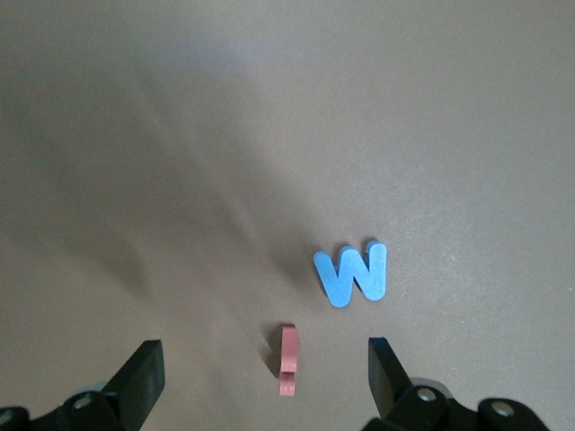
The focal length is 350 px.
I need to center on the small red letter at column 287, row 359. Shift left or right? right
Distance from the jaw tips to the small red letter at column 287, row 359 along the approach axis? 24 millimeters
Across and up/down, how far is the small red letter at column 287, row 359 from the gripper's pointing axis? 10 millimeters right, 22 millimeters down
